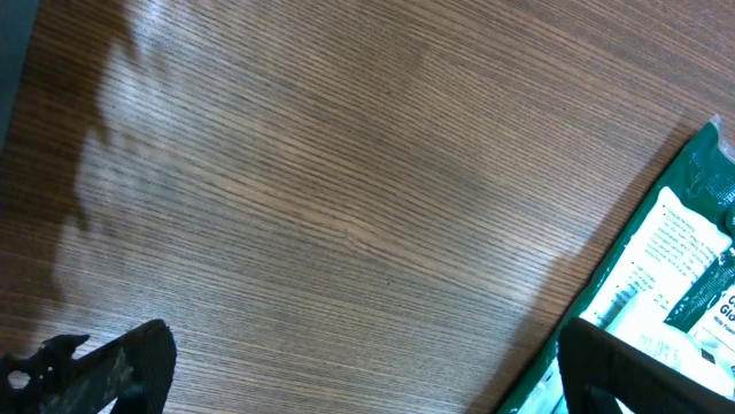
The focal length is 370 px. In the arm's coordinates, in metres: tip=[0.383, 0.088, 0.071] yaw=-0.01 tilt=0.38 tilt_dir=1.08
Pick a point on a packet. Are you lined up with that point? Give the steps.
Packet: pixel (674, 240)
Going straight down, the gripper lands at: (334, 258)
Offset right in the picture ≈ 0.183 m
Offset up in the picture ≈ 0.005 m
Picture right, in the arm's axes = (cos(yaw), sin(yaw)) = (cos(-0.01), sin(-0.01)) = (1.000, -0.010)
Picture up, in the arm's axes = (-sin(yaw), cos(yaw)) = (0.010, 1.000)
Move = offset right × picture right + offset up × picture up = 0.183 × (1.000, -0.010) + 0.005 × (0.010, 1.000) = (0.183, 0.003) m
Goal = tip + move = (0.383, 0.088) + (0.183, 0.003) = (0.566, 0.091) m
Distance to move = √(0.183² + 0.003²) = 0.183 m
Lined up (within 0.02 m)? 0.183 ≥ 0.02, so no
